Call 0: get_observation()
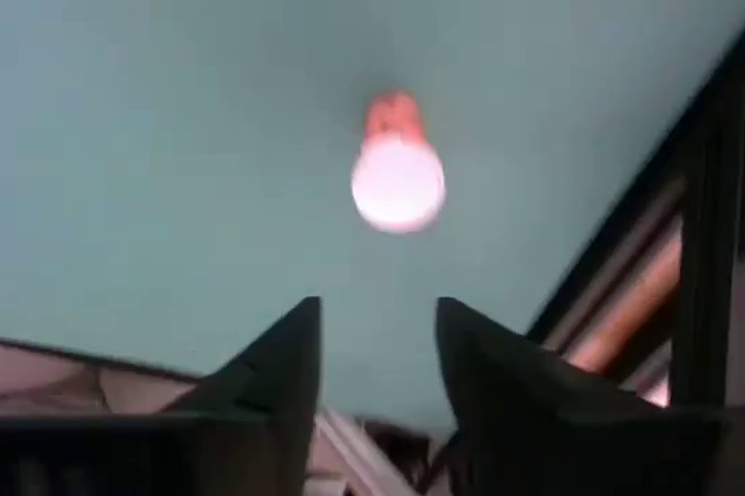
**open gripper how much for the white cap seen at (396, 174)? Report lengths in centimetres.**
2.5 cm.

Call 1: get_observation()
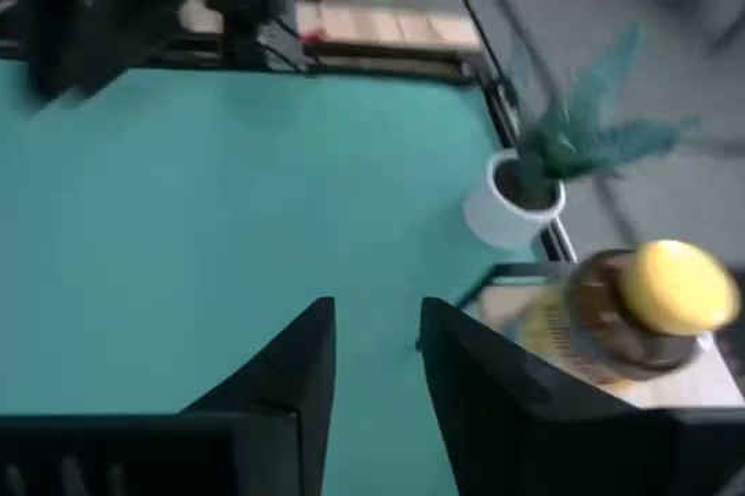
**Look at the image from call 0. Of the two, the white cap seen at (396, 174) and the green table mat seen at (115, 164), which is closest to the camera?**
The white cap.

